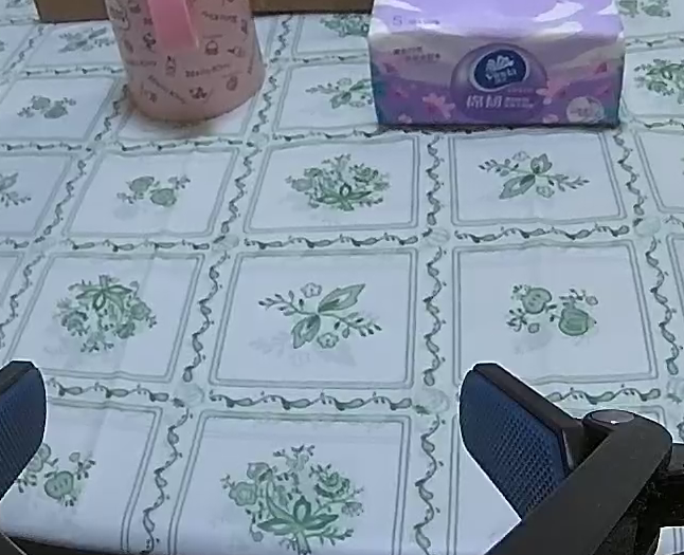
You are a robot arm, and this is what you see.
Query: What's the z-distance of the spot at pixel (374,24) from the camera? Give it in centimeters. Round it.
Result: 40
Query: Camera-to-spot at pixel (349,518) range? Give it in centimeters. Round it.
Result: 28
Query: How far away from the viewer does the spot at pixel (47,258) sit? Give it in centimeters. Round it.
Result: 39
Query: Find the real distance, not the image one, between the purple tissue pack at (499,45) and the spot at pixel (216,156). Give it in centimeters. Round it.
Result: 17
